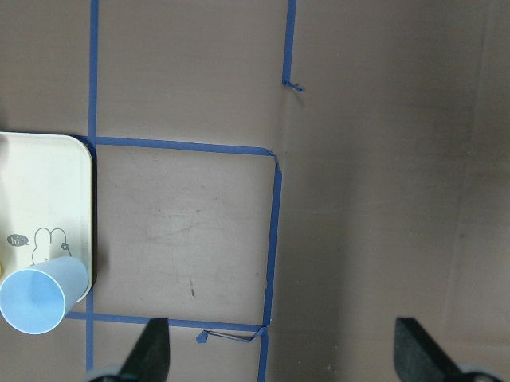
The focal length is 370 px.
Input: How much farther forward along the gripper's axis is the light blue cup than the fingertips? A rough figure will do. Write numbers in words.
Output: thirty centimetres
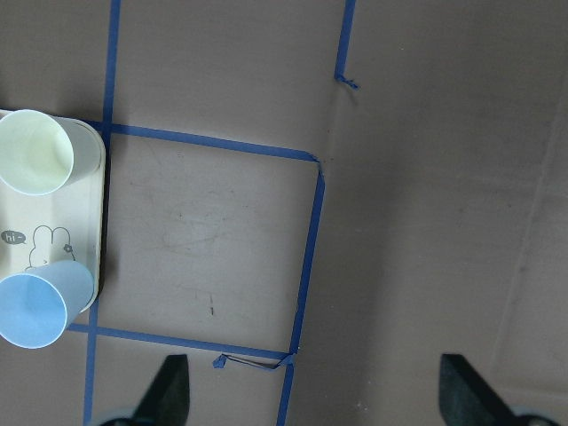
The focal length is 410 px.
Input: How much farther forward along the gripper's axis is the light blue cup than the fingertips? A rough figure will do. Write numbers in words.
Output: twenty-nine centimetres
